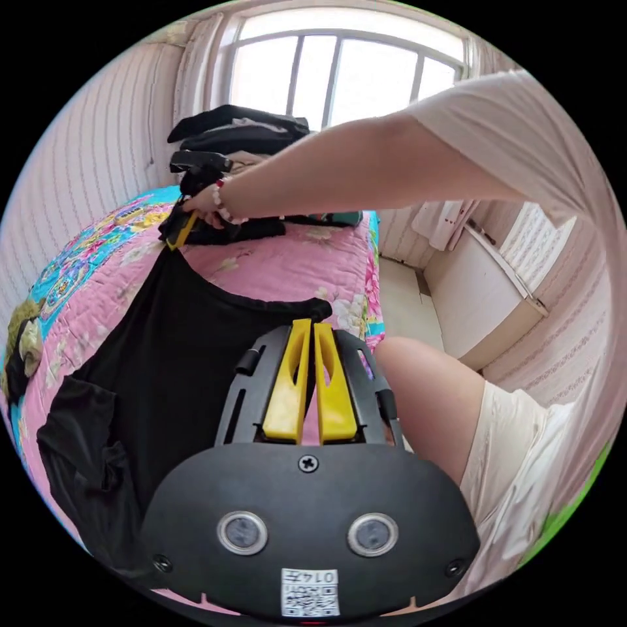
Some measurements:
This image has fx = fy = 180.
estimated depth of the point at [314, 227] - 52 cm
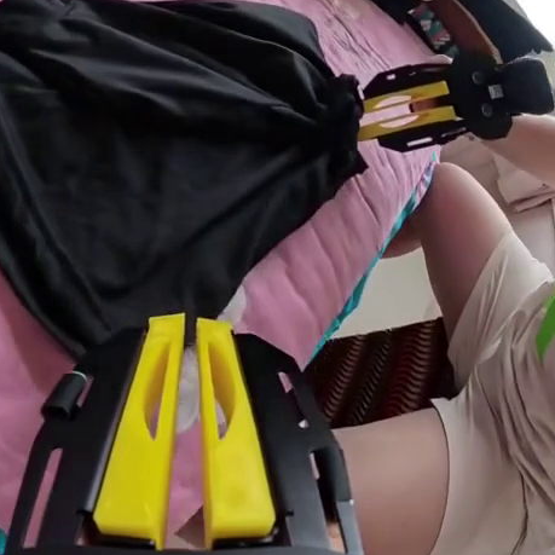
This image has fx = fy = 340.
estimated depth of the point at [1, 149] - 15 cm
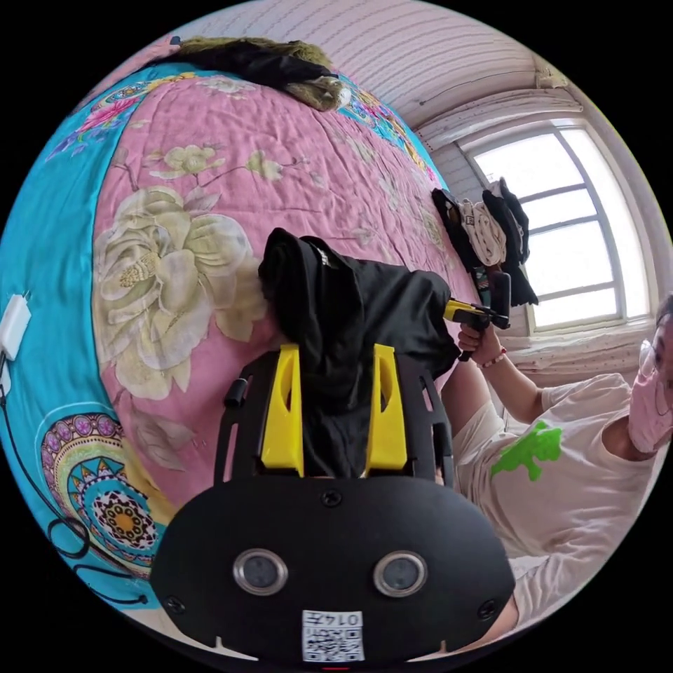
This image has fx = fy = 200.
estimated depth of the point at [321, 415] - 17 cm
